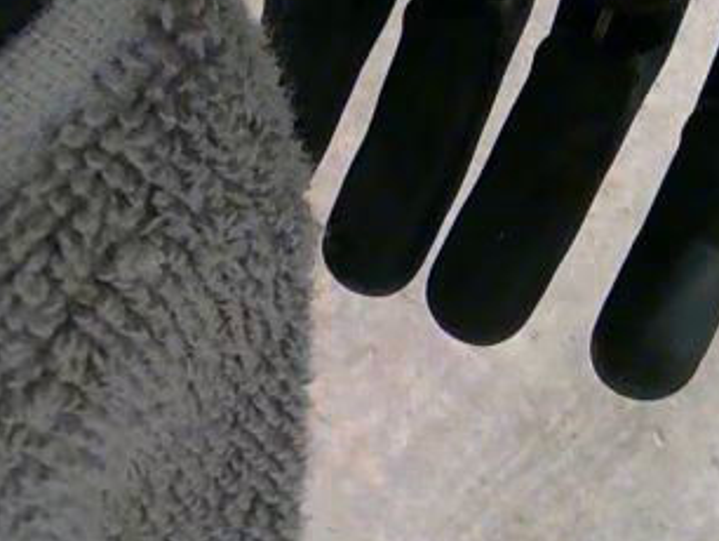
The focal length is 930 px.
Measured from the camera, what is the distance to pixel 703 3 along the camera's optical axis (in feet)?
2.333

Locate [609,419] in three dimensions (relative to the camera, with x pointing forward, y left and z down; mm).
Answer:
(664, -181, 109)

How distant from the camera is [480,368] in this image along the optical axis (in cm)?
71.5

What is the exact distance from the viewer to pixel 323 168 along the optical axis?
0.824 m

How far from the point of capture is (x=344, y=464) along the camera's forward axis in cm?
74.3

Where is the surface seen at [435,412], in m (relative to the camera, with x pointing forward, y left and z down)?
(0.721, -0.060, 0.112)

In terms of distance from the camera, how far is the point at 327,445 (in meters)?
0.751

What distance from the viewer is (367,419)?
74.4 centimetres

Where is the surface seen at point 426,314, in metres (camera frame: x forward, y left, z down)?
(0.745, -0.054, 0.036)

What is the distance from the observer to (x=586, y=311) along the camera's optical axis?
69.0 cm

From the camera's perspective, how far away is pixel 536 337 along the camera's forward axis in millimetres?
702

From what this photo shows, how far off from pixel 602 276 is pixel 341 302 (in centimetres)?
21.5

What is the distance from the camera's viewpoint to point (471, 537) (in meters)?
0.684
